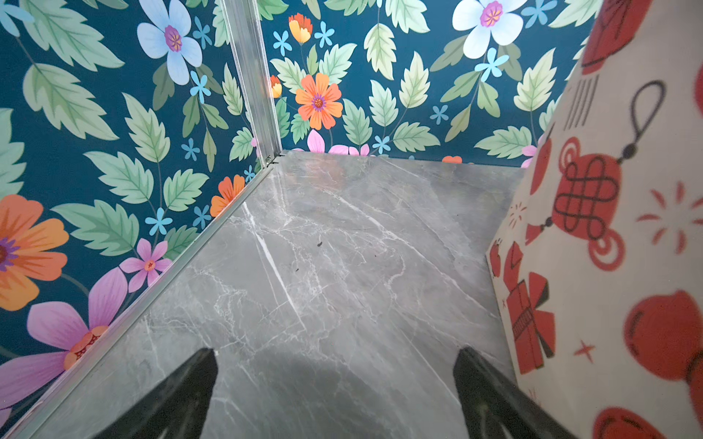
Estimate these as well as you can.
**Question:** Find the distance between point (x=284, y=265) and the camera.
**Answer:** 253 mm

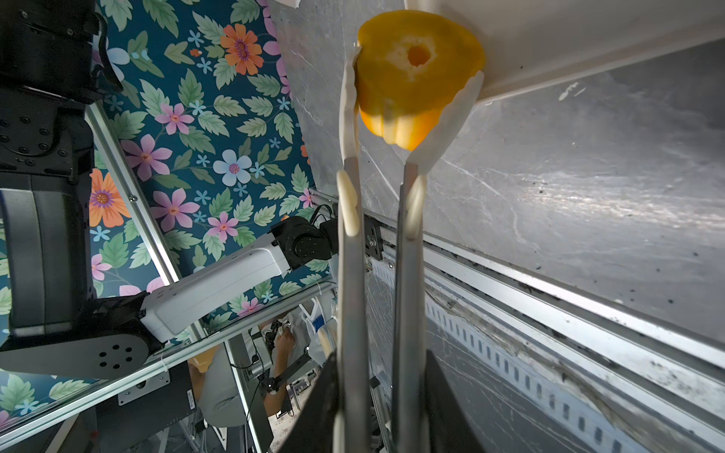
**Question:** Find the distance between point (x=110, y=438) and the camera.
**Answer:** 690 mm

